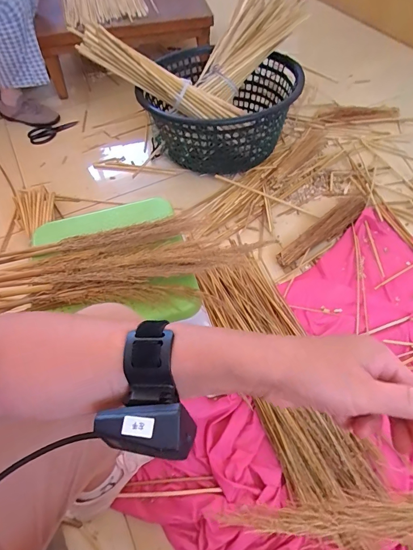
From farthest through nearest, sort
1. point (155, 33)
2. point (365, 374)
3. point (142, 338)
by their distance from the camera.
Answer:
1. point (155, 33)
2. point (142, 338)
3. point (365, 374)

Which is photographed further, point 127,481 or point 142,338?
point 127,481

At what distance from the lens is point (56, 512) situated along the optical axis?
34.9 centimetres

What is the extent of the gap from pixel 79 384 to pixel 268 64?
122.1 cm

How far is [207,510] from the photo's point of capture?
1.928ft

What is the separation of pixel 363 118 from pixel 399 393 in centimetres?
126.1

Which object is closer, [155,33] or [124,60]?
[124,60]

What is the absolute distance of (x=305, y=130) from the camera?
123.0 cm

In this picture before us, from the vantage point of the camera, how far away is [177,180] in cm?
113.2

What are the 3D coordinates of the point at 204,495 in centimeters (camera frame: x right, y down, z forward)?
(-0.4, 39.6, 61.0)

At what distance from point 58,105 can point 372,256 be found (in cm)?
142.2

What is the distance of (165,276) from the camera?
47.1 centimetres

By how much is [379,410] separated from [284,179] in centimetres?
94.7

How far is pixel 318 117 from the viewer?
123.1 centimetres

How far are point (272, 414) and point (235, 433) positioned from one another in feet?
0.272

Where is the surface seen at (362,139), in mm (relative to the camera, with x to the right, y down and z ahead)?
(543, -474, 1186)

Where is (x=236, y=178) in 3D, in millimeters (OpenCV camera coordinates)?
(96, -309, 1091)

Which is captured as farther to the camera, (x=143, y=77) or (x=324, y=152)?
(x=324, y=152)

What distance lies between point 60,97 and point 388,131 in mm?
1375

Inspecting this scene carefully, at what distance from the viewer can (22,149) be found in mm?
1360

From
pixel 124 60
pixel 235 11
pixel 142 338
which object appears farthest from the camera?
pixel 235 11

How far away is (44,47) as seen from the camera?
132.2 cm

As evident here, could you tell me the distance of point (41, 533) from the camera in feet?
1.136
